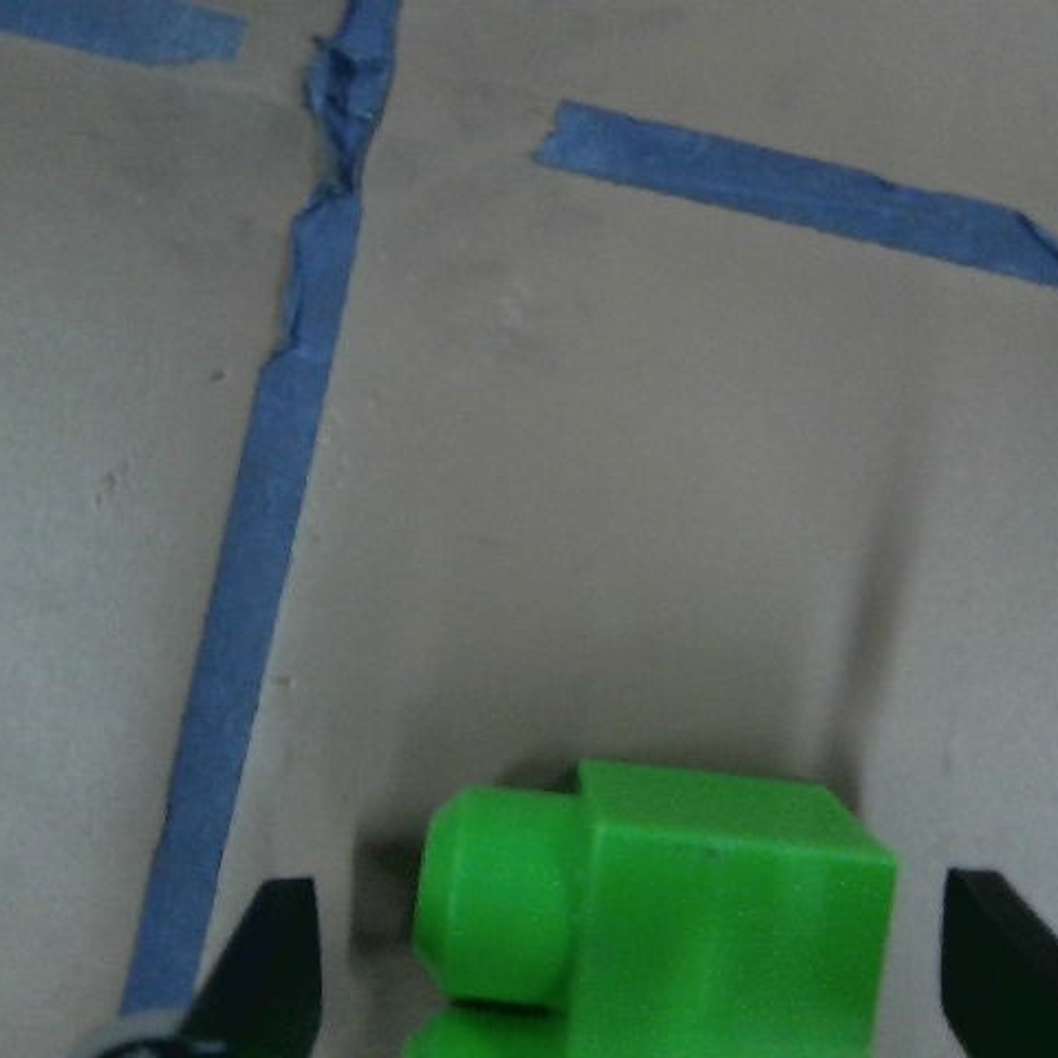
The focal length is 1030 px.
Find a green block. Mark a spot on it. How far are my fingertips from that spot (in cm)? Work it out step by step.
Where the fingertips would meet: at (624, 898), depth ≈ 16.0 cm
Green block: at (660, 913), depth ≈ 12.3 cm
Forward = object depth − fingertip depth = 12.3 − 16.0 = -3.7 cm
Right of the fingertips ≈ 0.2 cm
Down from the fingertips ≈ -1.1 cm
Distance = √(forward² + right² + down²) = √((-3.7)² + 0.2² + (-1.1)²) = 3.9 cm
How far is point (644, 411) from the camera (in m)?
0.153
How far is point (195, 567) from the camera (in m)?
0.152
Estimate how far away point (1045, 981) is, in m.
0.114
